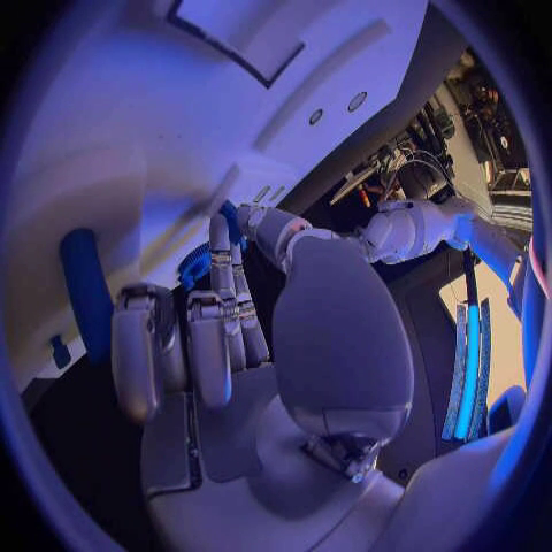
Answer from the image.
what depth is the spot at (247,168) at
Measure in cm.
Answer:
11 centimeters
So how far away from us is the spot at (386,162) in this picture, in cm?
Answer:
96 centimeters
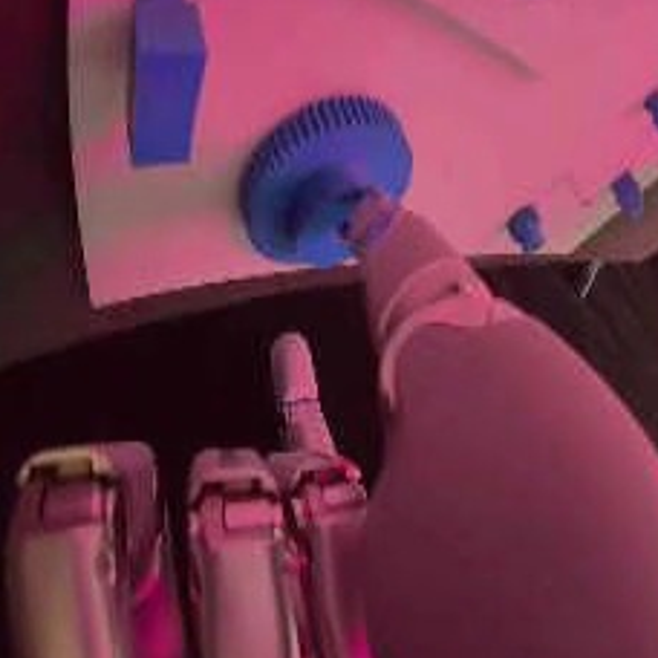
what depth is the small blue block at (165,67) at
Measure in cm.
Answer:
6 centimeters
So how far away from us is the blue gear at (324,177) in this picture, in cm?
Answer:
12 centimeters
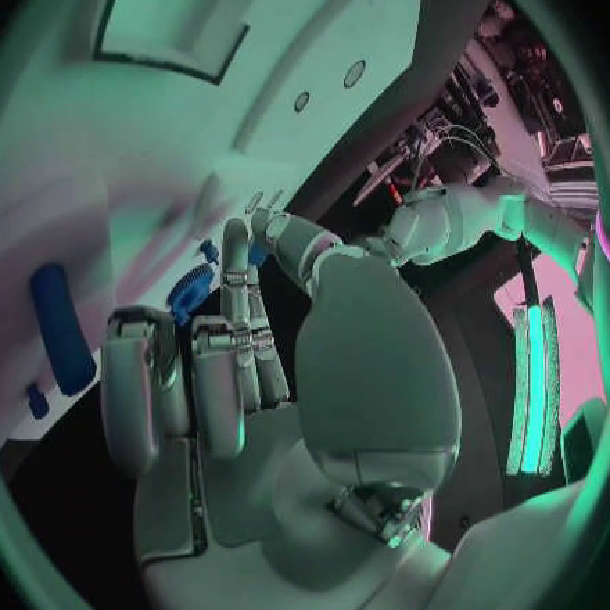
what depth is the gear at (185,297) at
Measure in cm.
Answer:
18 centimeters
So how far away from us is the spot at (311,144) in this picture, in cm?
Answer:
15 centimeters
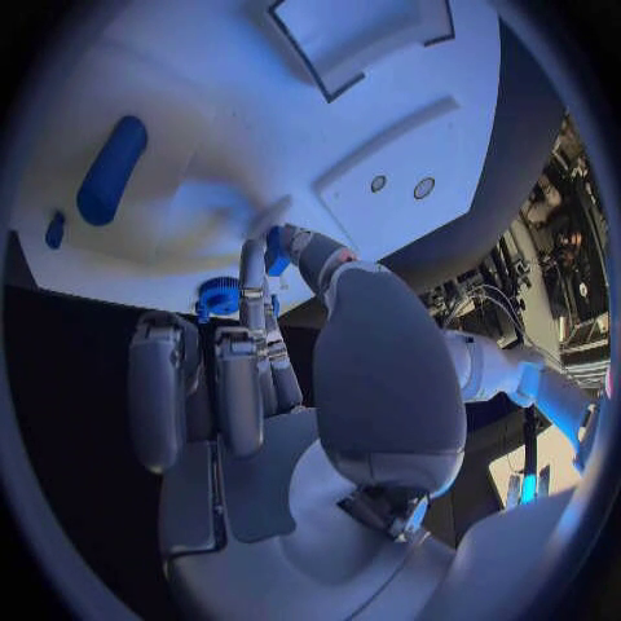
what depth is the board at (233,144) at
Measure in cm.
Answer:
7 centimeters
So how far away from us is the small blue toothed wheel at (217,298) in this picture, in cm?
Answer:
18 centimeters
